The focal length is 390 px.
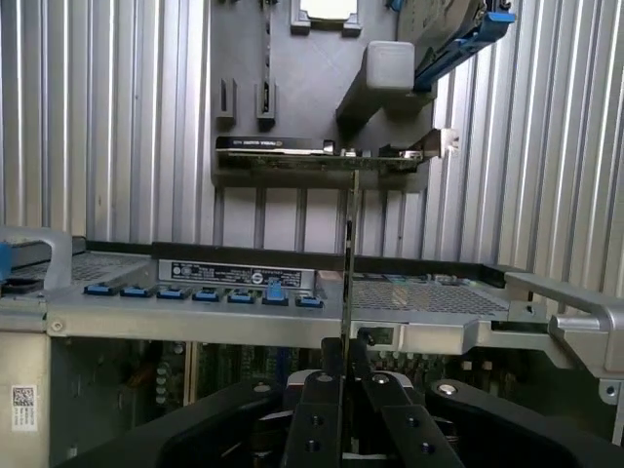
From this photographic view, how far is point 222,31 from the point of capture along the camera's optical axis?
346 mm

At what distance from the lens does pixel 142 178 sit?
0.358m

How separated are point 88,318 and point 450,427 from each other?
0.600 feet

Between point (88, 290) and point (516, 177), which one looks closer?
point (88, 290)

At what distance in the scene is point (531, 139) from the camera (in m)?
0.383

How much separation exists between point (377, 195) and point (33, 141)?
0.324m

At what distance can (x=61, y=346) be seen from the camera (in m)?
0.212

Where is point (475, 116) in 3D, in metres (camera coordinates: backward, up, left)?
(-0.377, 0.121, -0.162)

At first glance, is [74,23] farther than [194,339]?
Yes

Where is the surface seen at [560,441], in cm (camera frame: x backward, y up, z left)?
(-7.7, -4.1, -5.1)

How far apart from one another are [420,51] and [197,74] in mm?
199

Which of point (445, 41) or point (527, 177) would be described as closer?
point (445, 41)

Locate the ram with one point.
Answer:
[350,264]

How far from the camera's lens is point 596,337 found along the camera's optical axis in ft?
0.731

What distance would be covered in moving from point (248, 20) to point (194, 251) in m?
0.215

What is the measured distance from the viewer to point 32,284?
0.708ft

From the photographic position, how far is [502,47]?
37.4 centimetres

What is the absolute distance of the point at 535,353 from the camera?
0.316 meters
